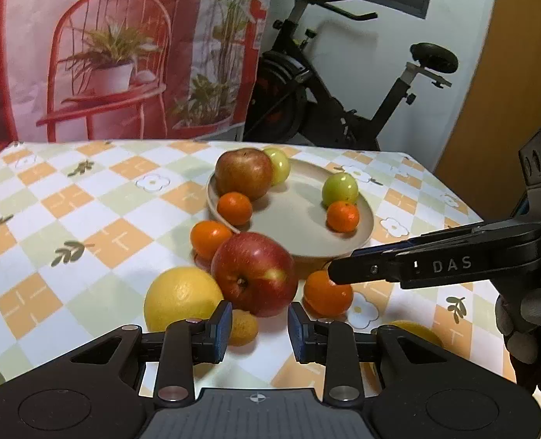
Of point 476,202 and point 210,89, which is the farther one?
point 210,89

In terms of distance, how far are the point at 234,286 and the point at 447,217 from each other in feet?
1.330

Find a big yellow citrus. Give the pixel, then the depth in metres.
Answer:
[181,299], 0.168 metres

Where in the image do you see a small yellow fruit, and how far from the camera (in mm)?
[245,328], 192 mm

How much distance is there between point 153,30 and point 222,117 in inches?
21.89

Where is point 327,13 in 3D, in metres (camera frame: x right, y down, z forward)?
(0.311, -1.110, 1.248)

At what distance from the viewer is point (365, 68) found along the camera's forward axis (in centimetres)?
128.7

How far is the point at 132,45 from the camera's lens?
0.681 m

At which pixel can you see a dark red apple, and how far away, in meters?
(243, 173), 0.307 meters

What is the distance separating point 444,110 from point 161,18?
1276 mm

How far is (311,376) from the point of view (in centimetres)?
19.1

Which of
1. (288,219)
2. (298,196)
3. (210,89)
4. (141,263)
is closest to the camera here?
(141,263)

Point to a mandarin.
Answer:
(208, 239)

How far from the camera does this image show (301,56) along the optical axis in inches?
46.74

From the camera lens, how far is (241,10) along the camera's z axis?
946mm

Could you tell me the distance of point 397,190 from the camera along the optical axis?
0.465m

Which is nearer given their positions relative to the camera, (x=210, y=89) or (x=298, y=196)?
(x=298, y=196)

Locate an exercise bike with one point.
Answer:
[328,120]

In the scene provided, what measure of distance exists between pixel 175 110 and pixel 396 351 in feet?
3.531

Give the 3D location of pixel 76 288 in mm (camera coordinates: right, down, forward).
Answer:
(-167, 57, 205)

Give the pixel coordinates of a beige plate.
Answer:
(295, 214)

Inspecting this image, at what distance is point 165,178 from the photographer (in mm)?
362

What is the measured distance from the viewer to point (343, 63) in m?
1.338
